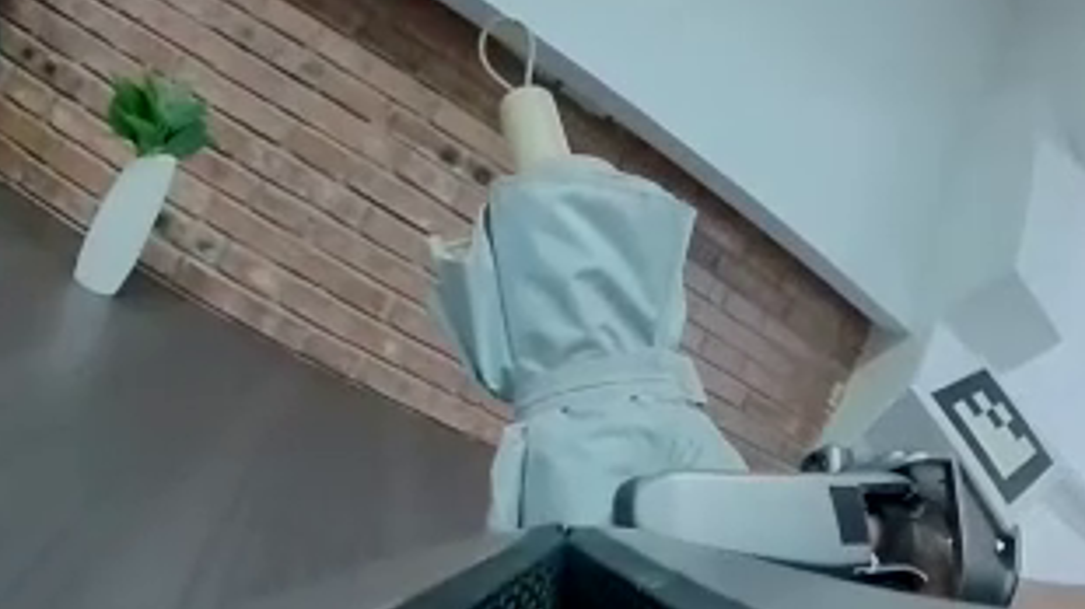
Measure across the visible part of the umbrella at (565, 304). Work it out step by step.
Actual span ≈ 9.1 cm
Edge pixels: (445, 328), (682, 282)
Apparent span = √((682 − 445)² + (328 − 282)²) = 241 px
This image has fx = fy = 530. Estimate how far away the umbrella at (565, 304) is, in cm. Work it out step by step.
Depth = focal length × actual span ÷ apparent span = 530 × 9.1 ÷ 241 = 20.0 cm
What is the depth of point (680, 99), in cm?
96.1
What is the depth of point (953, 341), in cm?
120.1
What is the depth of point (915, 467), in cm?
15.8
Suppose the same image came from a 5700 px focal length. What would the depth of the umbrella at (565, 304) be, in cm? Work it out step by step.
Depth = focal length × actual span ÷ apparent span = 5700 × 9.1 ÷ 241 = 215.2 cm
